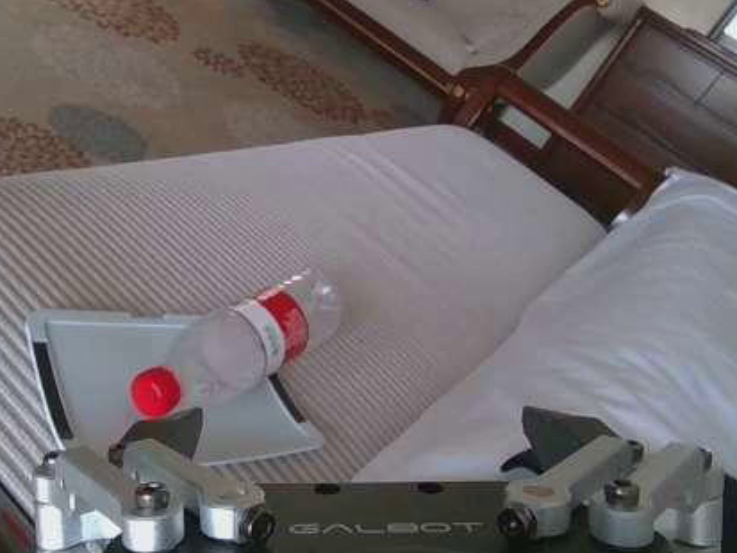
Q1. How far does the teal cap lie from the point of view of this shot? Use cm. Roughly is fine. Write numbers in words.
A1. Not found

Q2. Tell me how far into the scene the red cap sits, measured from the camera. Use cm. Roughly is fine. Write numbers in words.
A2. Forty-five centimetres

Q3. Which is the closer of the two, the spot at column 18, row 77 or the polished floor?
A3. No polished floor visible

